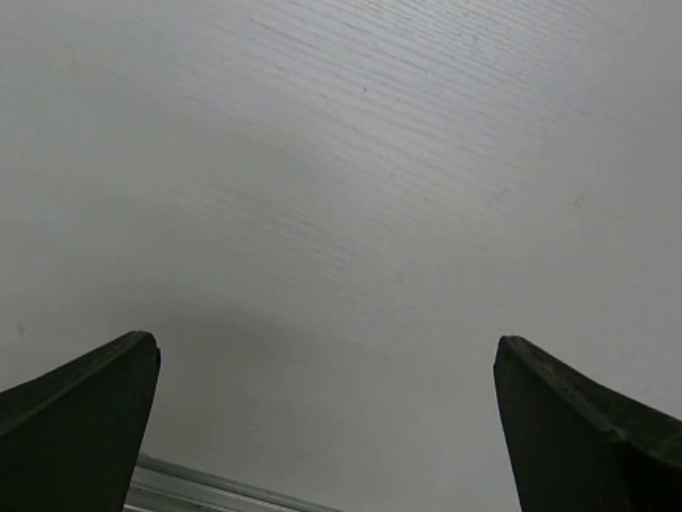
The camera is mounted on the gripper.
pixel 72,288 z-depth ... 29 centimeters
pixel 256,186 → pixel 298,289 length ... 5 centimeters
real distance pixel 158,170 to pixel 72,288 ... 7 centimeters
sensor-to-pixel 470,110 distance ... 30 centimeters
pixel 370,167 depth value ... 30 centimeters
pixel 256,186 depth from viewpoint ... 29 centimeters
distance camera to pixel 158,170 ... 29 centimeters
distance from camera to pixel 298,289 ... 30 centimeters
